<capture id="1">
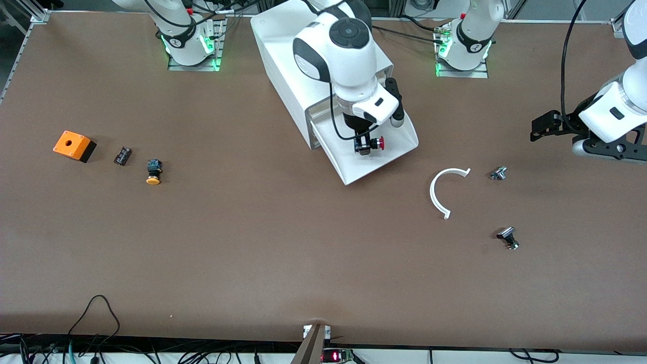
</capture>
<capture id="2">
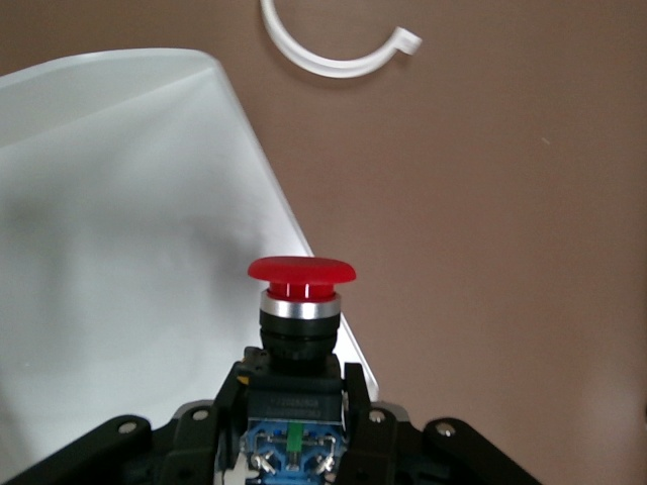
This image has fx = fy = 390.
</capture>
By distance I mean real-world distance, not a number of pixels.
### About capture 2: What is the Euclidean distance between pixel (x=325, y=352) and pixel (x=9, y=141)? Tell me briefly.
Roughly 23.1 centimetres in a straight line.

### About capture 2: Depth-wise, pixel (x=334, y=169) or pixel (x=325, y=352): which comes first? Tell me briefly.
Pixel (x=325, y=352), I think.

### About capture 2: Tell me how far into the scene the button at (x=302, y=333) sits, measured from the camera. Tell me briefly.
Close to 13.2 centimetres.

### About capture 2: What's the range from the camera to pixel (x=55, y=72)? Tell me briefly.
That's 19.2 centimetres.

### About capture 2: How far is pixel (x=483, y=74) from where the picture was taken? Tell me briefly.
It's roughly 45.1 centimetres from the lens.

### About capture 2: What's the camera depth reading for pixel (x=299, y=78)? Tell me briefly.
I'd say 41.2 centimetres.

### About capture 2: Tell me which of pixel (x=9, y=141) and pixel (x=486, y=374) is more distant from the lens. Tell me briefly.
Pixel (x=486, y=374), I'd say.

